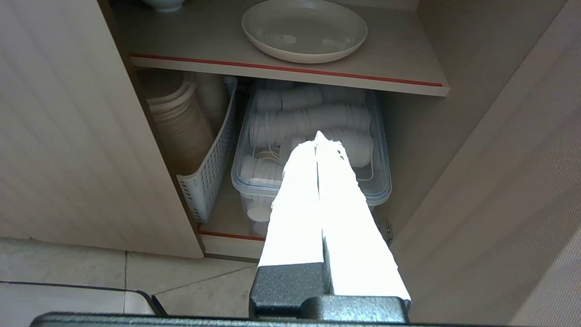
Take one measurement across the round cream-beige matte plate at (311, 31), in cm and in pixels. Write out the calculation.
Physical span ≈ 20.0 cm
Edge pixels: (244, 31), (367, 31)
Span in pixels = 367 − 244 = 123 px
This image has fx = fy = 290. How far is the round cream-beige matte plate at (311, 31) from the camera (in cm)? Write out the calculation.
Depth = focal length × physical span / span in pixels = 290 × 20.0 / 123 = 47.2 cm
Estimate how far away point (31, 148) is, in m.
0.418
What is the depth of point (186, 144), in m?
0.585
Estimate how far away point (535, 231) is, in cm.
25.8
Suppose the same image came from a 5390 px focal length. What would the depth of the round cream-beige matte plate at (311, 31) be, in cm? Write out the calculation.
Depth = focal length × physical span / span in pixels = 5390 × 20.0 / 123 = 876.4 cm
